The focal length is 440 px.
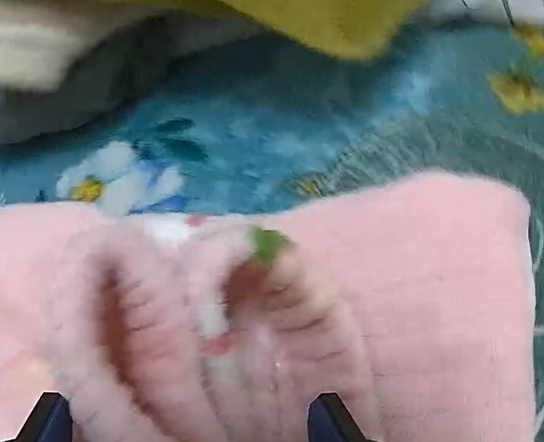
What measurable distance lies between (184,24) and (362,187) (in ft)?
0.448

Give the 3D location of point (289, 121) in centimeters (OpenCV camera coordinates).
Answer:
(1.0, -5.0, 21.8)

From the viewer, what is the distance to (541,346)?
0.147 meters

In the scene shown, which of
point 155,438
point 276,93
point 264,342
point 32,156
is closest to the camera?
point 155,438

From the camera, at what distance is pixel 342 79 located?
216 millimetres

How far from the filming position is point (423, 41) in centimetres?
20.8

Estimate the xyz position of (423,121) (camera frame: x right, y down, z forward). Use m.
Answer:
(0.072, -0.047, 0.195)

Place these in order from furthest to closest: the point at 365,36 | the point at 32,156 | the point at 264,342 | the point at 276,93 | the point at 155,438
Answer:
the point at 32,156, the point at 276,93, the point at 365,36, the point at 264,342, the point at 155,438

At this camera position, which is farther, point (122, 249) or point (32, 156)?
point (32, 156)

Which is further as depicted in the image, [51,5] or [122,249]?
[51,5]

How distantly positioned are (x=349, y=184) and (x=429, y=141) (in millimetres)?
44

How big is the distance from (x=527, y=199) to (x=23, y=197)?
0.306 metres

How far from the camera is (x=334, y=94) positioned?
0.215 m

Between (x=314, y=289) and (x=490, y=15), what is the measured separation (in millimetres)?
183

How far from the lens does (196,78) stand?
24.7 cm

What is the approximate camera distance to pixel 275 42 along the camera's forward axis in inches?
9.32

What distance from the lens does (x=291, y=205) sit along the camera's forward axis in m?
0.203

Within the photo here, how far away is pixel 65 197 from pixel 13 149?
8.8 cm

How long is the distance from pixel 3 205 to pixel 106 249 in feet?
0.763

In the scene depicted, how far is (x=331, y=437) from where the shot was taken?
0.093 meters

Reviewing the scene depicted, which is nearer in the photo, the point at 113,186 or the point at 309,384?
the point at 309,384

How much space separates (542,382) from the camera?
14.1 cm

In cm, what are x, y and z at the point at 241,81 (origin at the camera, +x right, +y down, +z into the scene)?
(-1.5, -7.8, 23.6)
